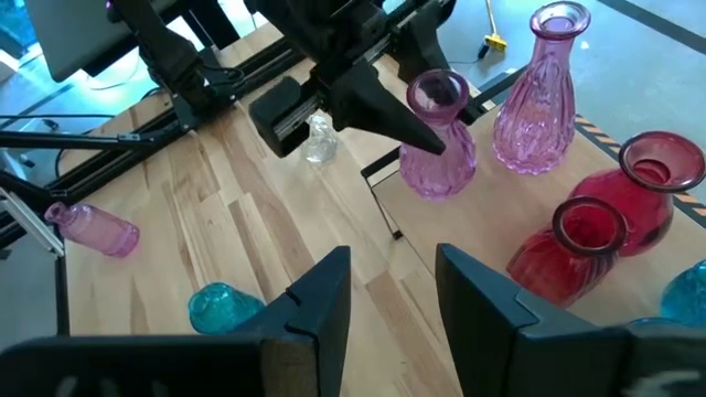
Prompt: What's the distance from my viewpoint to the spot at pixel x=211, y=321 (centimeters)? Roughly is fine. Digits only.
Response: 42

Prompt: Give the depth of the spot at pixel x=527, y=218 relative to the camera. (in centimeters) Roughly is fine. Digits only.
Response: 32

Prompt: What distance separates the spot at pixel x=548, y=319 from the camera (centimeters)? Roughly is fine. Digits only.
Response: 6

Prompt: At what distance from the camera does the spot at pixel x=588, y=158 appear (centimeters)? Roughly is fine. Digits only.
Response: 33

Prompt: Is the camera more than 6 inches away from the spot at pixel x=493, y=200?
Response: Yes

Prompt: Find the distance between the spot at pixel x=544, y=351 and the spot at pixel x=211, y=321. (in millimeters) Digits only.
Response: 434

